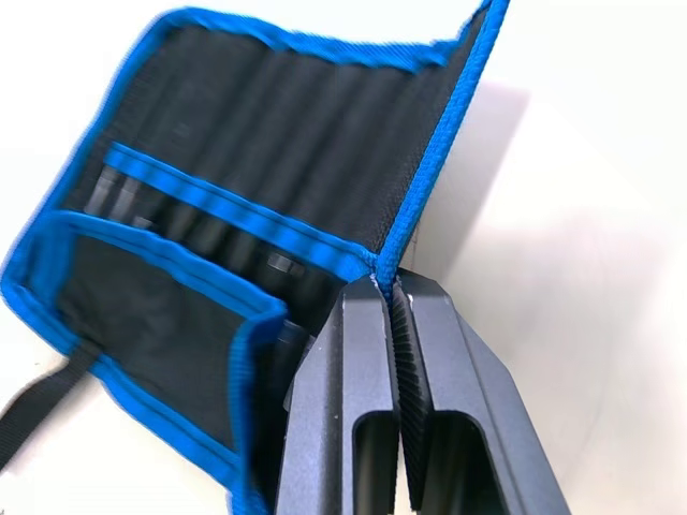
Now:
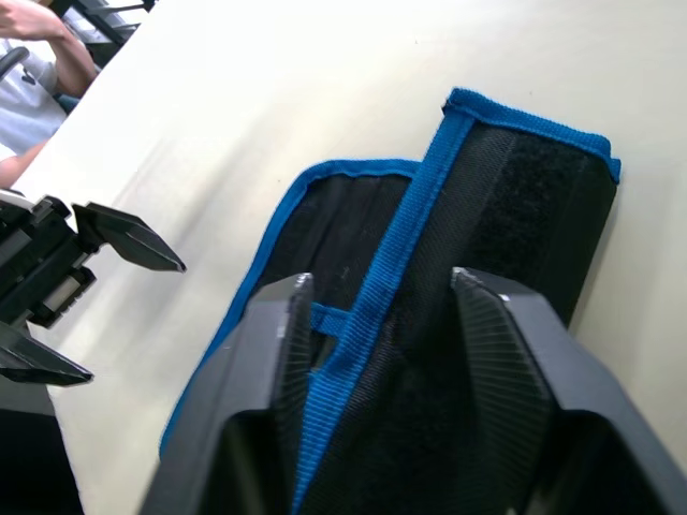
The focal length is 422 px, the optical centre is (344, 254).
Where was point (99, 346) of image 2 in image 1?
out of view
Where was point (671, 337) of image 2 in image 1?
[443, 201]
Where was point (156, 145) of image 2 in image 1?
out of view
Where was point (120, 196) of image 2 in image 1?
out of view
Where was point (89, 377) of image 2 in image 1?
out of view
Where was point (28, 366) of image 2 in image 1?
out of view
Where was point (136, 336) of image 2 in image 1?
out of view
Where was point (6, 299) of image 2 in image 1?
out of view
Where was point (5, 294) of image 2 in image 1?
out of view
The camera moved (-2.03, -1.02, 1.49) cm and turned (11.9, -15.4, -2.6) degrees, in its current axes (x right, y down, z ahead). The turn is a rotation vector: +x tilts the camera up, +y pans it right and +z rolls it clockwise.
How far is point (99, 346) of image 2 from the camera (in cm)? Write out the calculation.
Same point in image 1: out of view, so can't triangulate
Estimated depth ≈ 29.3 cm
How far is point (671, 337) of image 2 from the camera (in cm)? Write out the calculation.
Same point in image 1: (443, 201)
Lens distortion: small
With the camera's turn undone = (443, 201) rotated by (-11.9, 15.4, 2.6) degrees = (574, 296)
Disparity in x = 574 − 671 = -97 px
Pixels from centre = 574 − 344 = 230 px
Depth = (focal length × move right − pixels from centre × move ahead) ÷ disparity = (422 × (-2.03) − 230 × 1.49) ÷ (-97) = (-856.66 − 342.7) ÷ (-97) = -1199.36 ÷ (-97) = 12.4 cm
